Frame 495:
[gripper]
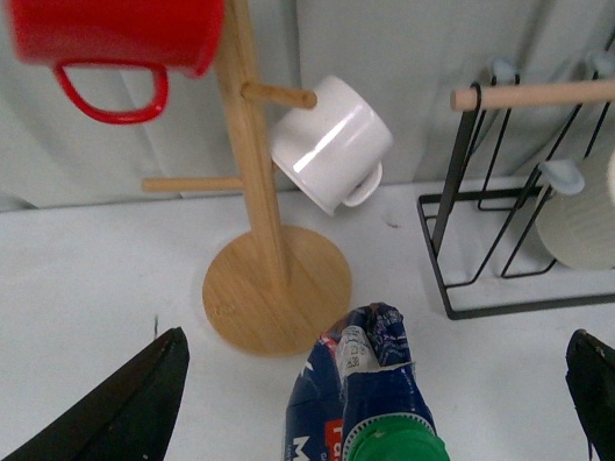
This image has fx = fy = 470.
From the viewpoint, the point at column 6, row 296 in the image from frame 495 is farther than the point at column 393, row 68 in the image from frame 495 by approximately 8.6 cm.
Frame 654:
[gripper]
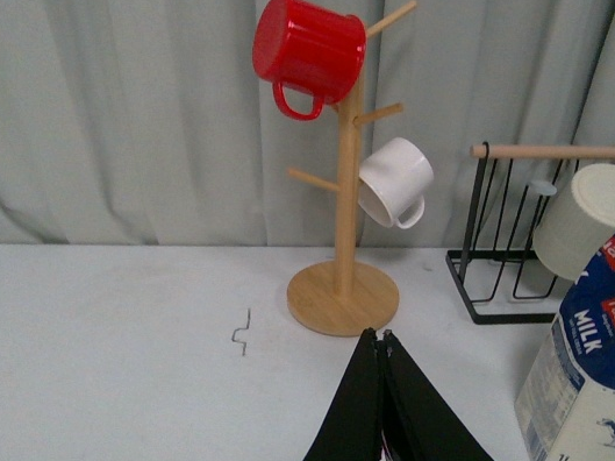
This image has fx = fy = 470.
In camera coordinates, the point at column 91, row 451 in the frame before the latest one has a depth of 6.7 cm.
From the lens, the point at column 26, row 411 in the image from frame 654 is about 40.1 cm away.
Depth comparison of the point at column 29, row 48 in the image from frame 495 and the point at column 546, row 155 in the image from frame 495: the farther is the point at column 546, row 155 in the image from frame 495.
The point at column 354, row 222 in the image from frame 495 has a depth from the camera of 44.8 cm.
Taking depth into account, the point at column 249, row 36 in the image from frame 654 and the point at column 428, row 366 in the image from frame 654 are 37.0 cm apart.
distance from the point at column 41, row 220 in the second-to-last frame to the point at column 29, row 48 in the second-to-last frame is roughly 35.3 cm
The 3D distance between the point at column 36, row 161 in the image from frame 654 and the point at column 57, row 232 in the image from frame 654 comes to 11.7 cm.
